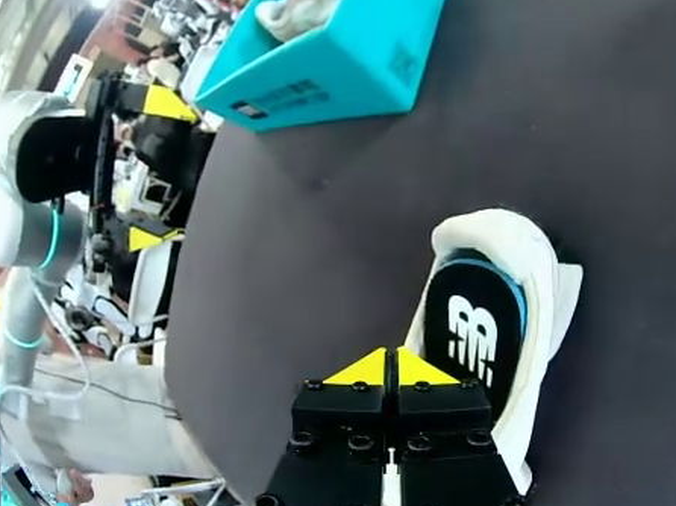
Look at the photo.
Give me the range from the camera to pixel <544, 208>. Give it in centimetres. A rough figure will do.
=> Around 21 centimetres.
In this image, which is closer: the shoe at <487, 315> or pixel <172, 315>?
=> The shoe at <487, 315> is the nearer one.
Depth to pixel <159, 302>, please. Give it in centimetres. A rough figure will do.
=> Its depth is about 124 centimetres.
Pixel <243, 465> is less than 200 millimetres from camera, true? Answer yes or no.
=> No
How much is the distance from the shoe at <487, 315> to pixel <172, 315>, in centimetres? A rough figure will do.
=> I'd say 77 centimetres.
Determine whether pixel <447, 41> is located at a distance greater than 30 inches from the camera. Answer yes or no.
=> No
